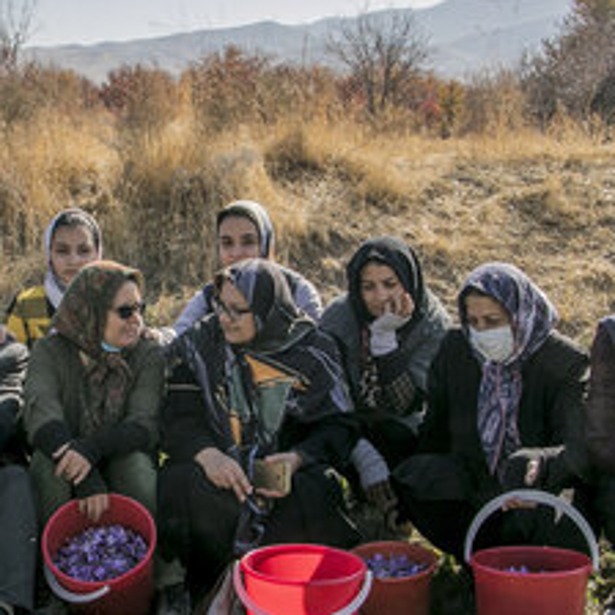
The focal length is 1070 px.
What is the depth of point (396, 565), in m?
3.674
